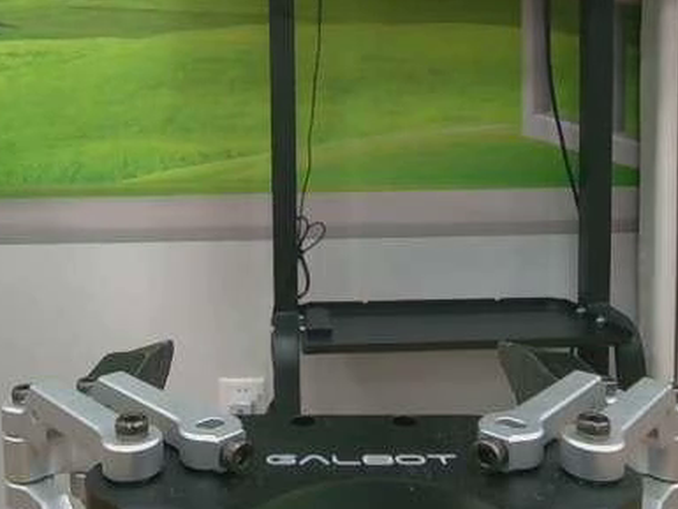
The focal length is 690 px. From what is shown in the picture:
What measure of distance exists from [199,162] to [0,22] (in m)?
0.442

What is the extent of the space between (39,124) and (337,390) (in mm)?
737

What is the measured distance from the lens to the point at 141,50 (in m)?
1.206

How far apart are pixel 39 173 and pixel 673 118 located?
1.099 m

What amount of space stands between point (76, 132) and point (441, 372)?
80.5 centimetres

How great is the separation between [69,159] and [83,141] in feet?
0.137

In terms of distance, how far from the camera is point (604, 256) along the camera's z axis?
1.178m

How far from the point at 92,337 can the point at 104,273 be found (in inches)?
4.85

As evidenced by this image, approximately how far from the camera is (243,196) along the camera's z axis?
125.5cm

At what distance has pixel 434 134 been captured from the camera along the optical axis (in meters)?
1.252

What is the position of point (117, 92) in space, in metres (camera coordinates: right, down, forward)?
(-0.403, -0.294, 1.216)

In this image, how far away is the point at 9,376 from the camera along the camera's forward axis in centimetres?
127.4

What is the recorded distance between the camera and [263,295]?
1.285 metres

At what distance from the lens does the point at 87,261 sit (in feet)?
4.140

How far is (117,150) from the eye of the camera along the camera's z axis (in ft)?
4.043

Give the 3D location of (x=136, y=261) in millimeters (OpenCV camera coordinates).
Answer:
(-375, 13, 1266)

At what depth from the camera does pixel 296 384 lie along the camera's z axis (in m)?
1.036

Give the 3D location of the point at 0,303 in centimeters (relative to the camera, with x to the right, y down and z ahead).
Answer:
(-63.3, 9.3, 126.8)
